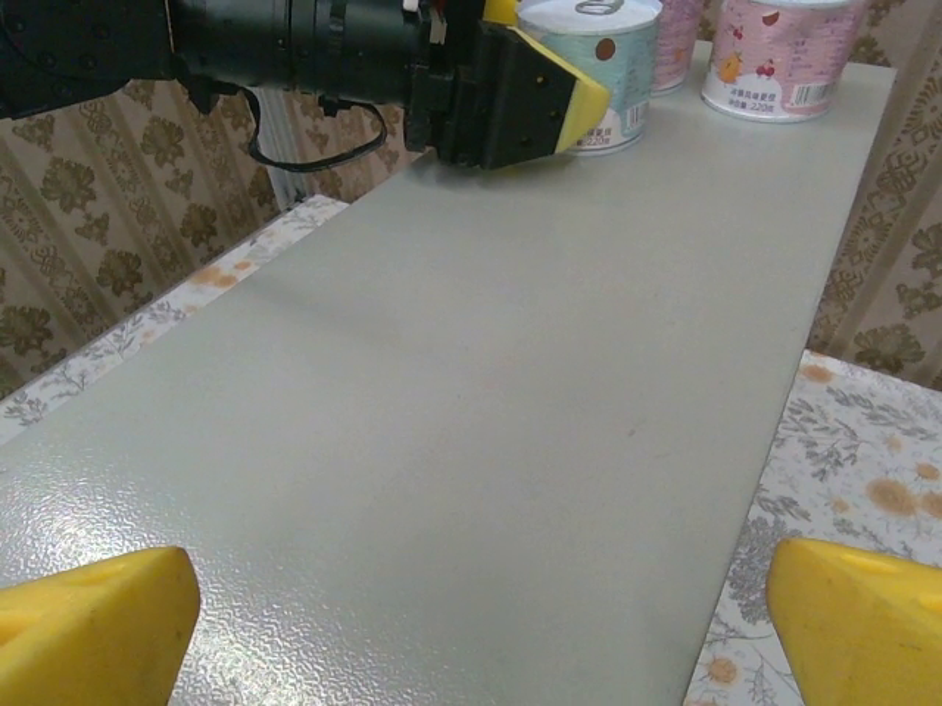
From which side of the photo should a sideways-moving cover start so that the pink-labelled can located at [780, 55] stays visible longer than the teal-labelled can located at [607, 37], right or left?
left
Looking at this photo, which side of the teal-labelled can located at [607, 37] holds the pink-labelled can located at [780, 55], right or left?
right
